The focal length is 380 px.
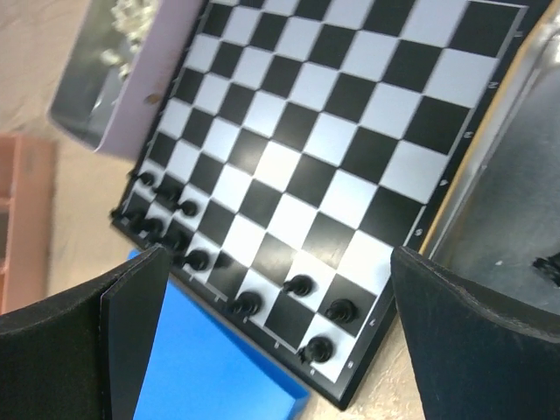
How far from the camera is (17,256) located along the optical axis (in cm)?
43.3

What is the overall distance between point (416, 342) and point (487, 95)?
16.8 cm

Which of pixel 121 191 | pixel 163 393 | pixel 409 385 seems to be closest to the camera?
pixel 409 385

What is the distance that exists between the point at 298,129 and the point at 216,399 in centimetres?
21.7

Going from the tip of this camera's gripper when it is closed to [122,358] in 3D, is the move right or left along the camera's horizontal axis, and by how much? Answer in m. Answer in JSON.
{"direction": "left", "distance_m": 0.044}

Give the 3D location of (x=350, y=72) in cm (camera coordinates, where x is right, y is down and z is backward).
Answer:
(5.0, -9.7, -26.8)

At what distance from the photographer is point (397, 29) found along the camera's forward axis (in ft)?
0.836

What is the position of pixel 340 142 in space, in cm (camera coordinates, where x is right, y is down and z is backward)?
(4.2, -4.7, -26.5)

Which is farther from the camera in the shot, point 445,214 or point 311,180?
point 311,180

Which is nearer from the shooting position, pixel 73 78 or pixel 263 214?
pixel 263 214

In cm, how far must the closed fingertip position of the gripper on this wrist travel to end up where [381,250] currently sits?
11.2

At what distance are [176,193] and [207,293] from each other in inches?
3.63

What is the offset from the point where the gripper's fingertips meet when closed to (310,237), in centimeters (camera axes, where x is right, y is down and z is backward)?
(2.2, 0.2, -11.7)

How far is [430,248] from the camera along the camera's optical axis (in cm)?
22.1

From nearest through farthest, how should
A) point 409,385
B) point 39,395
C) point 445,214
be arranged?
point 39,395
point 445,214
point 409,385

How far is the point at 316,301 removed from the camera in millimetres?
258

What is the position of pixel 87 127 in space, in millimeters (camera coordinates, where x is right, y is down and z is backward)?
(-222, -95, -439)

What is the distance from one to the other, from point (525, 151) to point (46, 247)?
1.636 feet

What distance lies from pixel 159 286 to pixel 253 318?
0.504 feet

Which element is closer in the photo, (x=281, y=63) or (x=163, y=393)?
(x=281, y=63)

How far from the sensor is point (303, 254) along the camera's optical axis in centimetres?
26.8

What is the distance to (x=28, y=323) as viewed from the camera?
74mm

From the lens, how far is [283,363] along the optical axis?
265 millimetres

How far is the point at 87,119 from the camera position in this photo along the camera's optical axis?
440mm

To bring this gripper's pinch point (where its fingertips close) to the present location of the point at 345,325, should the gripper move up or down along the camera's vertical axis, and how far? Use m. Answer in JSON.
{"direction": "down", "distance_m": 0.057}

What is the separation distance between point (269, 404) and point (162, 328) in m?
0.126

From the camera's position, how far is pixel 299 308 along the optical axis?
0.263 m
